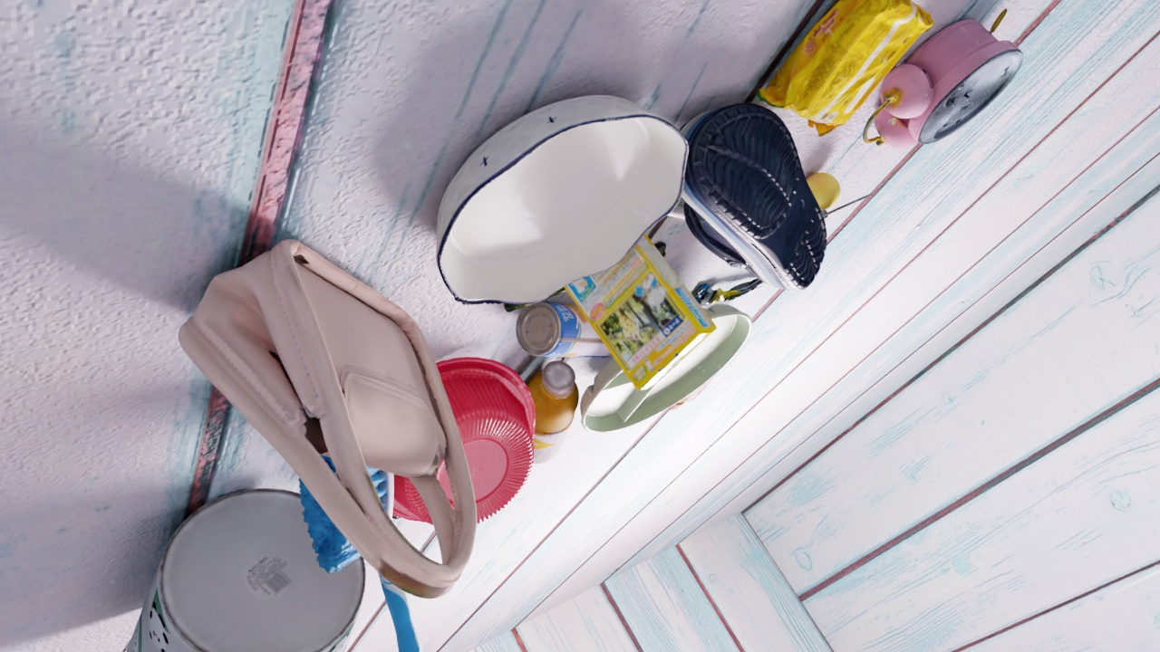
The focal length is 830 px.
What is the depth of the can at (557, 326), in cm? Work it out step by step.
Edges: (515, 334), (597, 334)
Physical span across the view: about 8.2 cm
Apparent span = 597 - 515 = 82 px
Depth = focal length * physical span / apparent span = 830 * 8.2 / 82 = 83.0 cm
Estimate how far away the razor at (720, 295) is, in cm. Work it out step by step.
Edges: (693, 295), (761, 282)
Physical span across the view: about 8.9 cm
Apparent span = sqrt((761 - 693)^2 + (295 - 282)^2) = 69 px
Depth = focal length * physical span / apparent span = 830 * 8.9 / 69 = 107.1 cm
